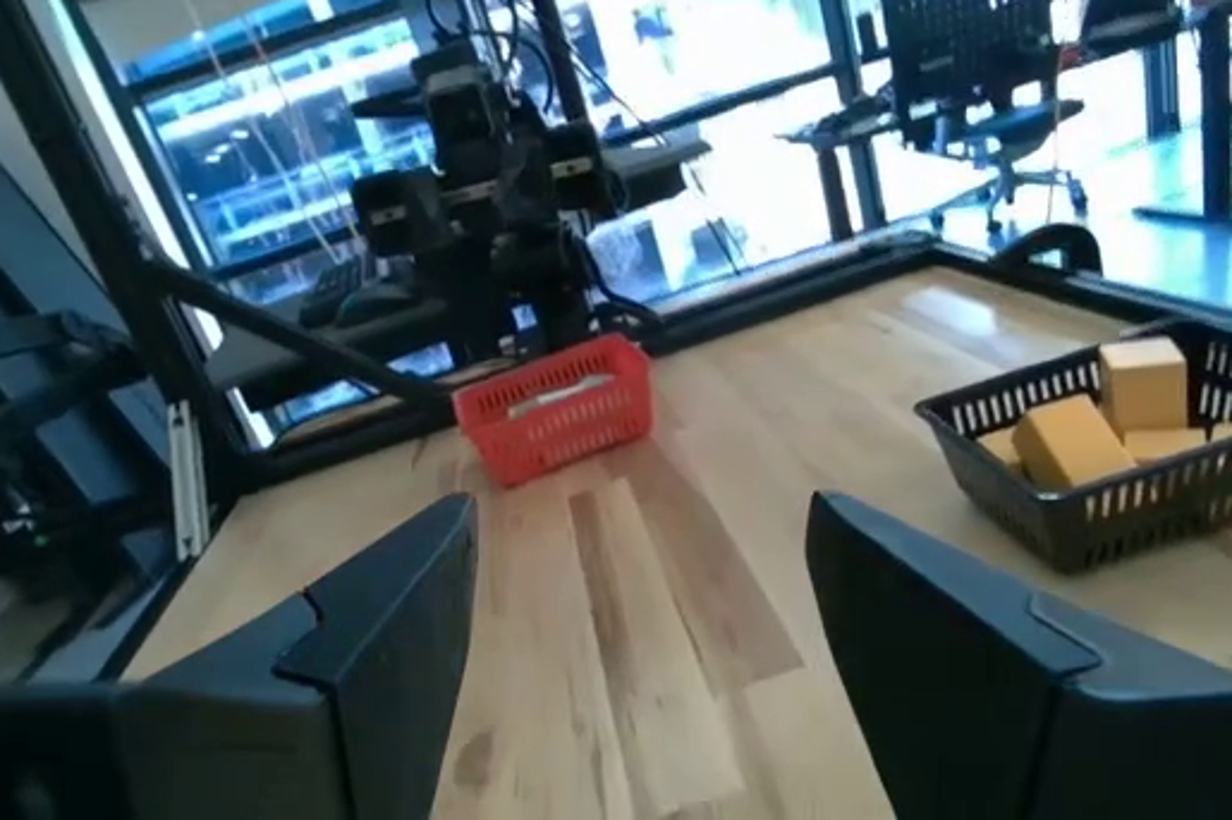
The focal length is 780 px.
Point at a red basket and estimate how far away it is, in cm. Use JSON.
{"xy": [529, 441], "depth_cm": 59.1}
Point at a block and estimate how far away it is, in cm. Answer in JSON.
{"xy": [1068, 441], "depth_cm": 35.1}
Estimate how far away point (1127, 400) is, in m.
0.37
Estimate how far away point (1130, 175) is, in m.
3.35
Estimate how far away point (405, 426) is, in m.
0.77
